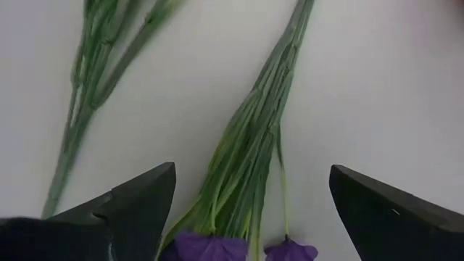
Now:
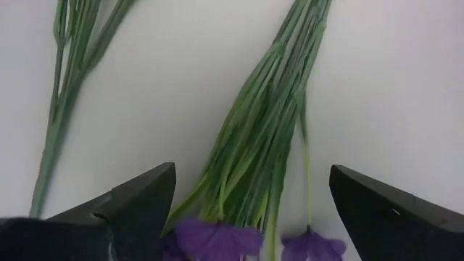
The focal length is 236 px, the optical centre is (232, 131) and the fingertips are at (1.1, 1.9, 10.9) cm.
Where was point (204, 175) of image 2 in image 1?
[198, 197]
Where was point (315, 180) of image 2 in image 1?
[291, 197]
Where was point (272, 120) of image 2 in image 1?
[253, 149]
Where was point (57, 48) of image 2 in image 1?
[72, 91]
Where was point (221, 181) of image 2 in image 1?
[212, 201]
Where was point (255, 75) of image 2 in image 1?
[239, 114]
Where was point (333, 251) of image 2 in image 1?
[307, 256]
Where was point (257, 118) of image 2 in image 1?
[242, 149]
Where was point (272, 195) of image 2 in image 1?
[254, 211]
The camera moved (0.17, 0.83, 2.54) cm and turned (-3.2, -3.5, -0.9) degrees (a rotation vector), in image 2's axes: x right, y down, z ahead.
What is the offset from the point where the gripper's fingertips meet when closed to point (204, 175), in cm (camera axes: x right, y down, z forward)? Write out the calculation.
Match in image 1: (198, 197)
Lens distortion: small
Without the rotation = (198, 197) rotated by (3.2, 3.5, 0.9) degrees = (212, 182)
Shift in x = 212 − 204 = 8 px, too small to triangulate
Estimated depth ≈ 11.0 cm
Right of the camera = (x − centre x) × depth ÷ focal length = (204 − 232) × 11.0 ÷ 236 = -1.3 cm
Down from the camera = (y − centre y) × depth ÷ focal length = (175 − 131) × 11.0 ÷ 236 = 2.1 cm
Offset = (right, down, depth) − fingertips = (-1.3, 2.1, 11.0) − (1.1, 1.9, 10.9) = (-2.4, 0.2, 0.1) cm
Between the fingers? maybe
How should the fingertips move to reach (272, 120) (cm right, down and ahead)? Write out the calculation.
Match in image 1: (253, 149)
Lens distortion: small
Without the rotation = (253, 149) rotated by (3.2, 3.5, 0.9) degrees = (267, 136)
Shift in y = 136 − 120 = 16 px
Pixels from centre = 136 − 131 = 5 px
Depth = (focal length × move down − pixels from centre × move ahead) ÷ shift = (236 × 0.83 − 5 × 2.54) ÷ 16 = (195.88 − 12.7) ÷ 16 = 183.18 ÷ 16 = 11.4 cm
Right of the camera = (x − centre x) × depth ÷ focal length = (272 − 232) × 11.4 ÷ 236 = 1.9 cm
Down from the camera = (y − centre y) × depth ÷ focal length = (120 − 131) × 11.4 ÷ 236 = -0.5 cm
Offset = (right, down, depth) − fingertips = (1.9, -0.5, 11.4) − (1.1, 1.9, 10.9) = (0.8, -2.4, 0.5) cm
Between the fingers? no
